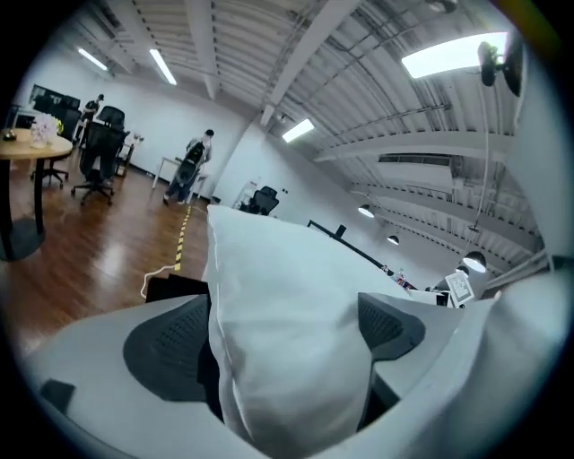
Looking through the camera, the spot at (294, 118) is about 9 ft away.
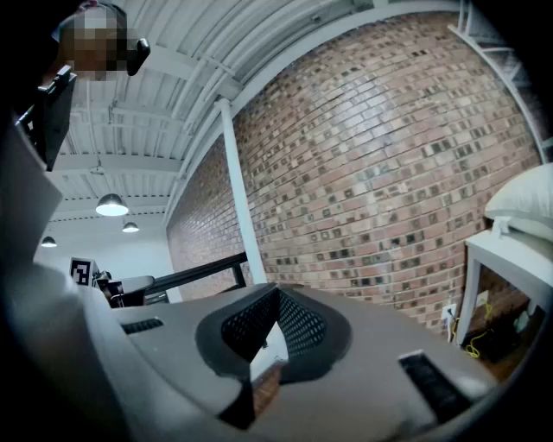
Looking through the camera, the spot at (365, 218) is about 2 ft away.
